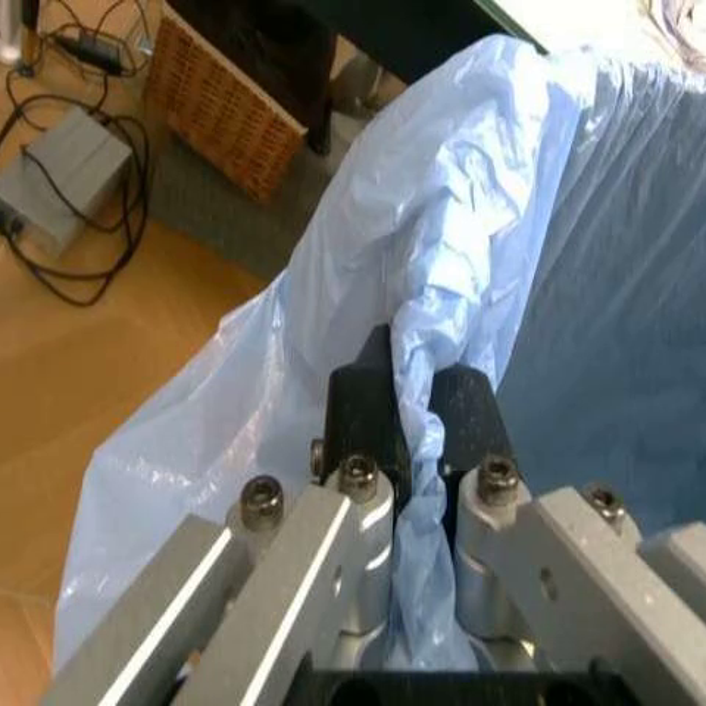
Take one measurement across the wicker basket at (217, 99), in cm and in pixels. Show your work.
Real span: about 16.6 cm
Endpoints: (184, 138), (242, 72)
Apparent span = sqrt((242 - 184)^2 + (138 - 72)^2) = 88 px
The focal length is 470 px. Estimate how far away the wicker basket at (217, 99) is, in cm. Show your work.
Depth = focal length * real span / apparent span = 470 * 16.6 / 88 = 88.7 cm
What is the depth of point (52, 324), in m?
0.78
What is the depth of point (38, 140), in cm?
85.6
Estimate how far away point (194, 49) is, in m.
0.82
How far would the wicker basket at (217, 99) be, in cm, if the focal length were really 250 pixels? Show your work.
Depth = focal length * real span / apparent span = 250 * 16.6 / 88 = 47.2 cm
